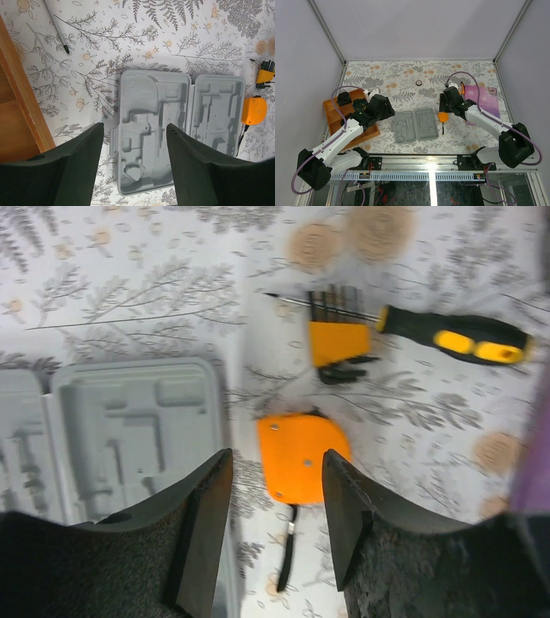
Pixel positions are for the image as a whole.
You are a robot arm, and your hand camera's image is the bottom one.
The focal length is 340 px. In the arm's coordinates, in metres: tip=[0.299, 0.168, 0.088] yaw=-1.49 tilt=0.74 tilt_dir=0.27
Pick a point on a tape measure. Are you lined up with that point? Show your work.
Tape measure: at (302, 457)
Spot straight below the gripper: (294, 430)
Error right in the image ~ 0.005 m
Error up in the image ~ -0.017 m
Image right, in the arm's axes = (cos(yaw), sin(yaw)) = (cos(-1.49), sin(-1.49)) = (0.081, -0.997)
Image up, in the arm's axes = (-sin(yaw), cos(yaw)) = (0.997, 0.081)
Move = error right * image right + error up * image up = 0.005 * (0.081, -0.997) + (-0.017) * (0.997, 0.081) = (-0.017, -0.006) m
Target = tip + move = (0.299, 0.168) + (-0.017, -0.006) = (0.282, 0.162) m
Distance to move = sqrt((-0.017)**2 + (-0.006)**2) = 0.018 m
Lined up (within 0.02 m)? 0.018 < 0.02, so yes
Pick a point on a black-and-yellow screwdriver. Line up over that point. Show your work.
Black-and-yellow screwdriver: at (456, 338)
Spot straight below the gripper: (294, 430)
Error right in the image ~ 0.091 m
Error up in the image ~ 0.055 m
Image right, in the arm's axes = (cos(yaw), sin(yaw)) = (cos(-1.49), sin(-1.49)) = (0.081, -0.997)
Image up, in the arm's axes = (-sin(yaw), cos(yaw)) = (0.997, 0.081)
Move = error right * image right + error up * image up = 0.091 * (0.081, -0.997) + 0.055 * (0.997, 0.081) = (0.062, -0.086) m
Target = tip + move = (0.299, 0.168) + (0.062, -0.086) = (0.361, 0.082) m
Distance to move = sqrt(0.062**2 + (-0.086)**2) = 0.106 m
Lined up to begin with (within 0.02 m)? 0.106 >= 0.02, so no
